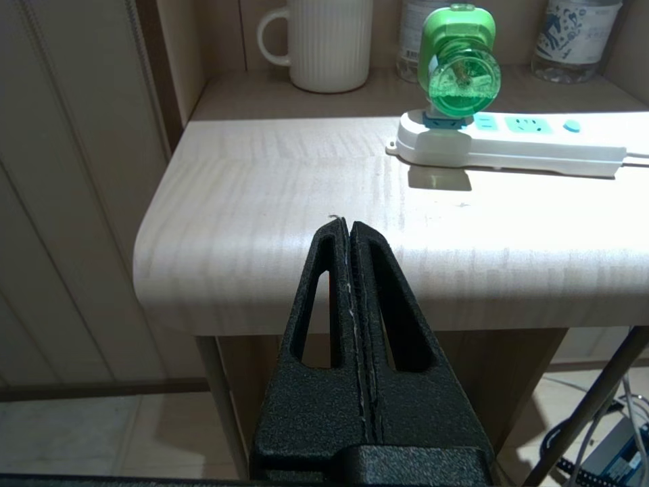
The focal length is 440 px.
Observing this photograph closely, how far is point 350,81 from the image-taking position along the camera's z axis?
481 millimetres

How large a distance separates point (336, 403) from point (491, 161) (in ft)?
1.043

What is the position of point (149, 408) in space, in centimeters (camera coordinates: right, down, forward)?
(-41.1, 38.8, 100.7)

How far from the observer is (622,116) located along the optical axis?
0.437 metres

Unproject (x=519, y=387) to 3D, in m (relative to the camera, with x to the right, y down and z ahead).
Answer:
(0.319, 0.236, 0.722)

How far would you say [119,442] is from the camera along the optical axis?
3.114 ft

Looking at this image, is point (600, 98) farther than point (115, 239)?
No

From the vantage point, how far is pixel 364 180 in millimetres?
346

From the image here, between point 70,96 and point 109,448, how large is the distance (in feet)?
2.479

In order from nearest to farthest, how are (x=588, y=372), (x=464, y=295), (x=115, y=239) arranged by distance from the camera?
(x=464, y=295) < (x=115, y=239) < (x=588, y=372)

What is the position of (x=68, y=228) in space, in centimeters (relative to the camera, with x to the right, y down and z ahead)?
(-43.5, -2.4, 72.9)

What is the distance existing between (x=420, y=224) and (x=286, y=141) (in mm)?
158

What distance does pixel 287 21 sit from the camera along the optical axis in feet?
1.521

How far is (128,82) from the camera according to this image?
574 millimetres

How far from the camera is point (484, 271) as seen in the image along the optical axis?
0.955 ft

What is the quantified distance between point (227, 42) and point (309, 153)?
239 mm

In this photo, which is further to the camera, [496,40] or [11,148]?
[11,148]

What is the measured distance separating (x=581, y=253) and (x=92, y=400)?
108.8 centimetres

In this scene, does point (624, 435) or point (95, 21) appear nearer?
point (95, 21)

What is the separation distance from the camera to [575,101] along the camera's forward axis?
0.465m

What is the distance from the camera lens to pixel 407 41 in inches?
19.28

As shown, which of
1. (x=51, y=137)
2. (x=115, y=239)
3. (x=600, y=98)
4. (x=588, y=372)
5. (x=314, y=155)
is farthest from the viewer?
(x=588, y=372)

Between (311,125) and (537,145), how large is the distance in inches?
7.78
